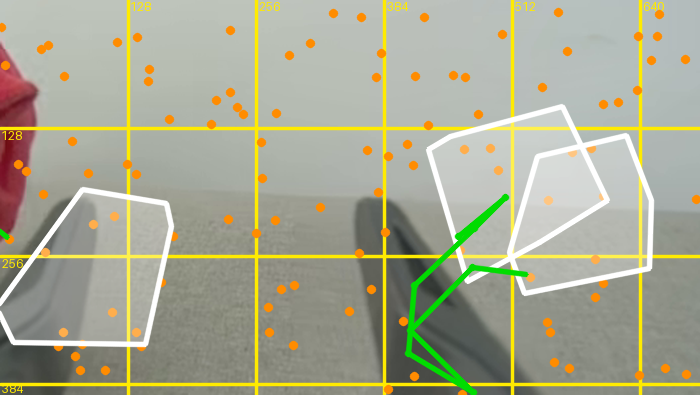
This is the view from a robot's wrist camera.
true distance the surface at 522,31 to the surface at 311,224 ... 282 mm
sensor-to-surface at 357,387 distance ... 280 mm
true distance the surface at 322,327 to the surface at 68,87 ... 423 mm
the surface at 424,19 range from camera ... 573 mm
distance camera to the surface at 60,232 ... 92 mm
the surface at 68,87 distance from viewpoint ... 598 mm
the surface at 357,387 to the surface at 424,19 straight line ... 379 mm
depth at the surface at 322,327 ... 313 mm
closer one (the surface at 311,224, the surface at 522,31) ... the surface at 311,224
